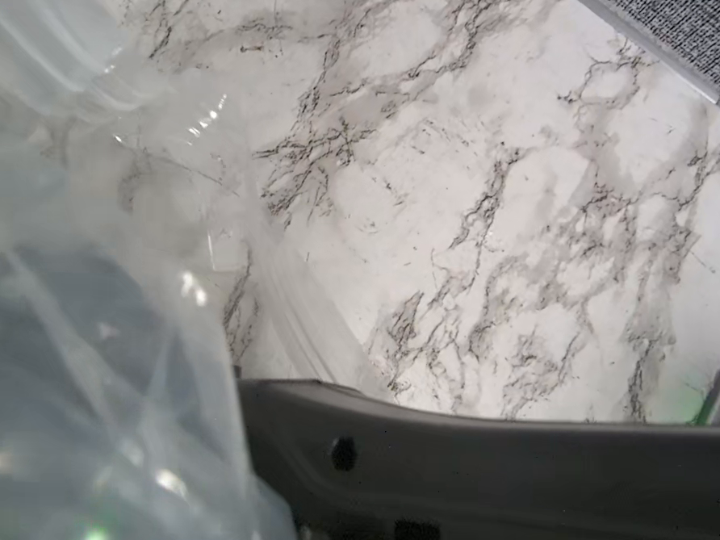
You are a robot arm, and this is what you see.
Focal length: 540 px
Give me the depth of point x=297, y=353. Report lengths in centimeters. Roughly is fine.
36 cm
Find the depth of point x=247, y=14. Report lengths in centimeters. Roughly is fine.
40 cm
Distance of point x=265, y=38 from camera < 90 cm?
yes
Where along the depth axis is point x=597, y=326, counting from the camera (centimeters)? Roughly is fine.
43 cm
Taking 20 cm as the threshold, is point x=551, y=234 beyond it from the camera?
yes
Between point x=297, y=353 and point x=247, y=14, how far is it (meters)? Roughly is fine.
0.24 m
